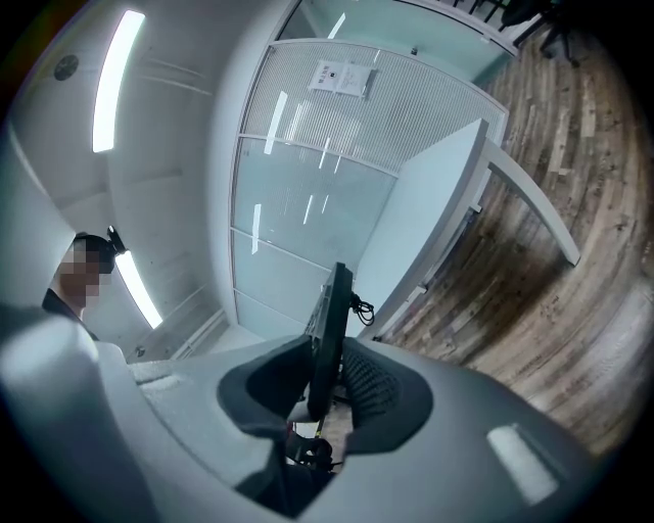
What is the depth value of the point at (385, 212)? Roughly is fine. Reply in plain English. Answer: The depth is 1.1 m.
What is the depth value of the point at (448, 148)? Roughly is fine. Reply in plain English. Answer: The depth is 0.3 m.
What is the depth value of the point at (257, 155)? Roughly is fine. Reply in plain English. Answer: The depth is 1.3 m.
